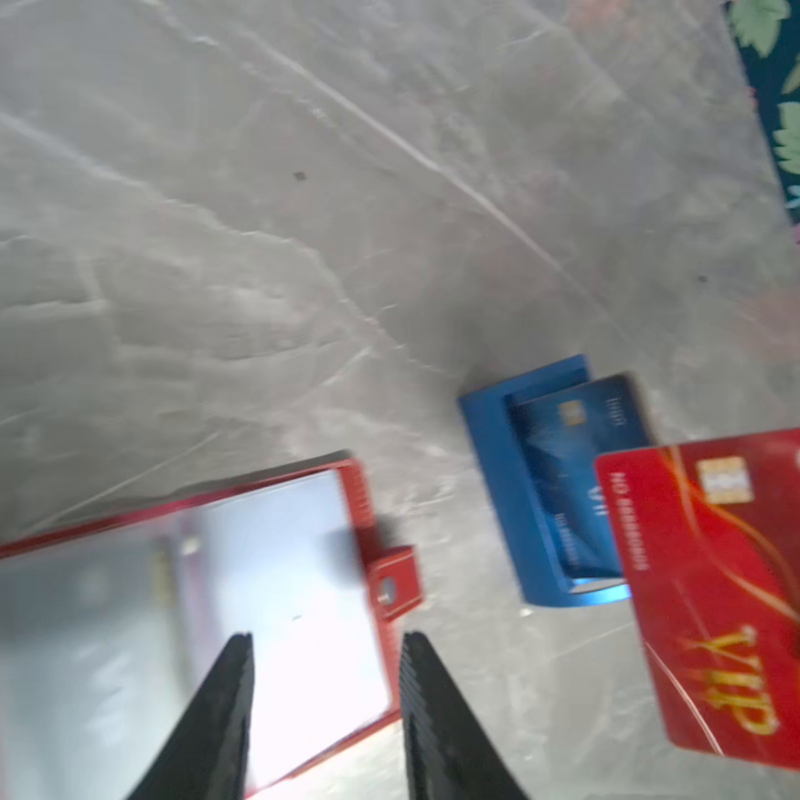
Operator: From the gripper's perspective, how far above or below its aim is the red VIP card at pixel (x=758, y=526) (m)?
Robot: up 0.009 metres
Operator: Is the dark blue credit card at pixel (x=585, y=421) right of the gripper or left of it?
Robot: right
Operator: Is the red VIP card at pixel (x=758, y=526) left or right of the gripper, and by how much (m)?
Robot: right 0.111 metres
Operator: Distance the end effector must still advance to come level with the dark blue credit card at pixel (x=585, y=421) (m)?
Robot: 0.118 metres
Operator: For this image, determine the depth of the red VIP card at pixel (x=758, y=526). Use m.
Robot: 0.115 metres
